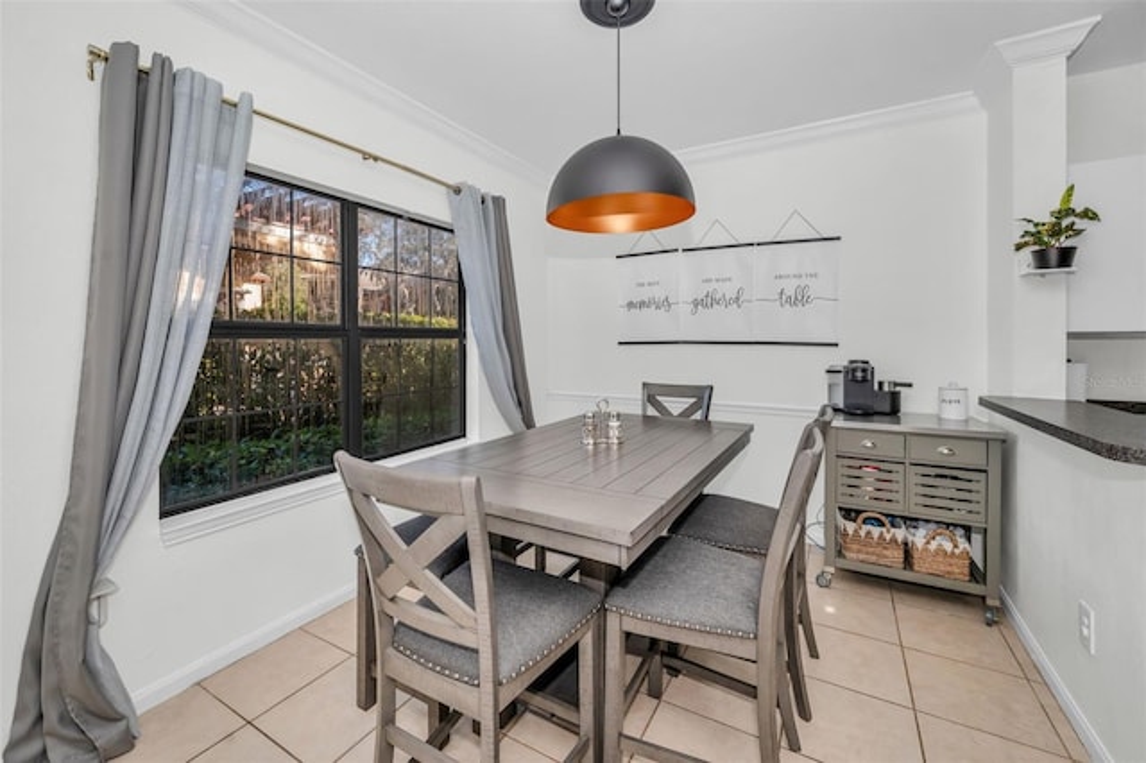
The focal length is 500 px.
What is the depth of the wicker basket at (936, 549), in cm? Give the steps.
Endpoints: (908, 552), (970, 552)
Actual span ~ 30.4 cm
Span in the image = 970 - 908 = 62 px
Depth = focal length * actual span / span in the image = 500 * 30.4 / 62 = 245.2 cm
